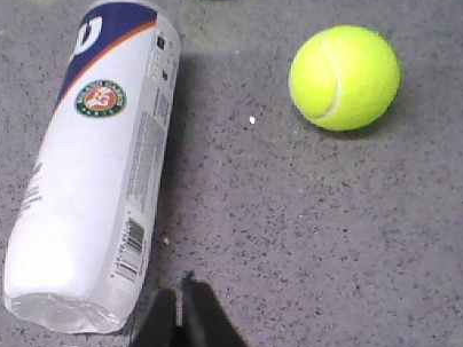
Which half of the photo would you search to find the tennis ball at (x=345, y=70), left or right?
right
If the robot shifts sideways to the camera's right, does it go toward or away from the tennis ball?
toward
